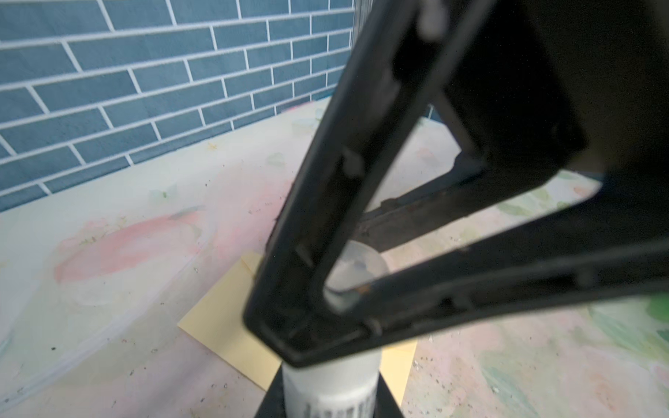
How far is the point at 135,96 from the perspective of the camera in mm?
433

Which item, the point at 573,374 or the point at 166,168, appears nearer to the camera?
the point at 573,374

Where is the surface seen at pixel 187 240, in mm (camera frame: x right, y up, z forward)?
(-201, -41, 326)

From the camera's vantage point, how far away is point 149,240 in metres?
0.322

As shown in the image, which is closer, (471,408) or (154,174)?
(471,408)

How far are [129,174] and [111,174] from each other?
32mm

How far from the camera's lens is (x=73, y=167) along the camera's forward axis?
1.348 ft

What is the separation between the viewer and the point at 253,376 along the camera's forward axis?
0.703 feet

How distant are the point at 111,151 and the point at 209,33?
270 mm

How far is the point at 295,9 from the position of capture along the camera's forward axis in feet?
1.890

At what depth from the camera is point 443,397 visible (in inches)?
8.40

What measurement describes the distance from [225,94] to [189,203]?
28.0 centimetres

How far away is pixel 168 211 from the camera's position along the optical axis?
363mm

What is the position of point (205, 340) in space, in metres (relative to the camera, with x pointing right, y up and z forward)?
(-0.131, -0.124, 0.235)

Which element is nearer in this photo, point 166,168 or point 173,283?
point 173,283

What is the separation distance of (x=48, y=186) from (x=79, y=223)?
0.455 feet

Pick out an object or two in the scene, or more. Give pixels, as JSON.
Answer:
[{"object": "white glue stick", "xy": [329, 386]}]

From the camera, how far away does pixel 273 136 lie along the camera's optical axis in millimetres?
540
